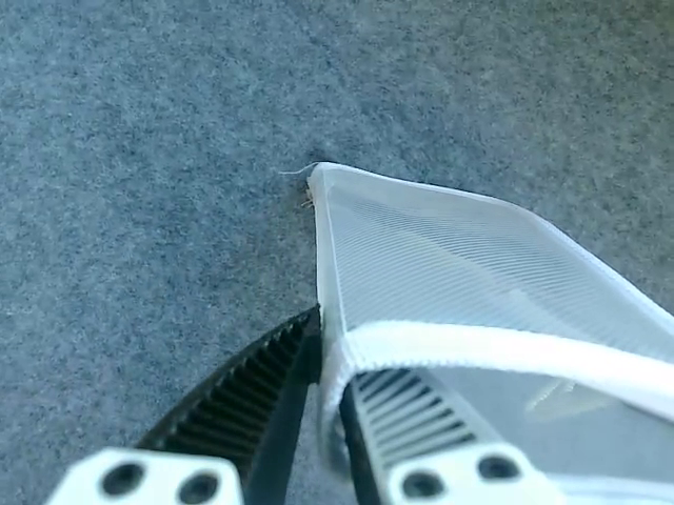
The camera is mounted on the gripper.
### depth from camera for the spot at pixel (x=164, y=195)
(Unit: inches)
Depth: 11.2 inches.

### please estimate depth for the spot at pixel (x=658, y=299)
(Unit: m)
I'd say 0.300 metres.

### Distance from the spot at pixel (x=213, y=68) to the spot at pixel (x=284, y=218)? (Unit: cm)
The distance is about 10.7 centimetres.

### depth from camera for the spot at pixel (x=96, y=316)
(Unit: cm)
Roughly 27.0 centimetres from the viewpoint.

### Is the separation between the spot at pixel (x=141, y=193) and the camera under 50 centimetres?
yes

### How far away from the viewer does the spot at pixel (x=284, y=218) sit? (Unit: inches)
Roughly 11.4 inches.

